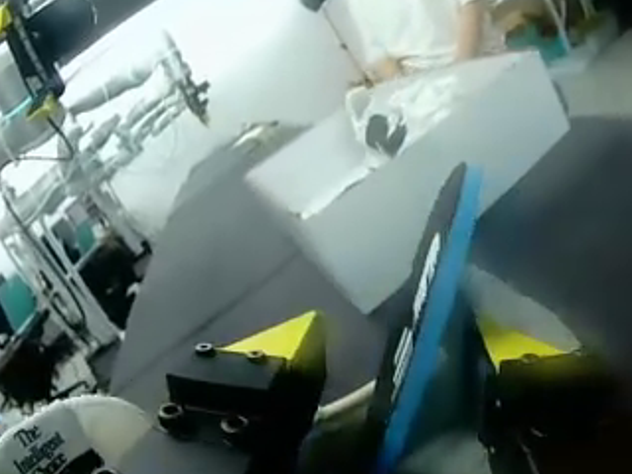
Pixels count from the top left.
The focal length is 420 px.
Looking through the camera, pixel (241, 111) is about 441 centimeters away.
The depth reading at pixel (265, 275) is 55 centimeters.
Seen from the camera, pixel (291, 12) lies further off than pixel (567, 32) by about 177 centimeters.
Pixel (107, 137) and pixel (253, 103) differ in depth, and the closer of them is pixel (107, 137).
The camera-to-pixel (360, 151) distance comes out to 68 centimeters.
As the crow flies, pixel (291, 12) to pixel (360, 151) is 430 centimeters.
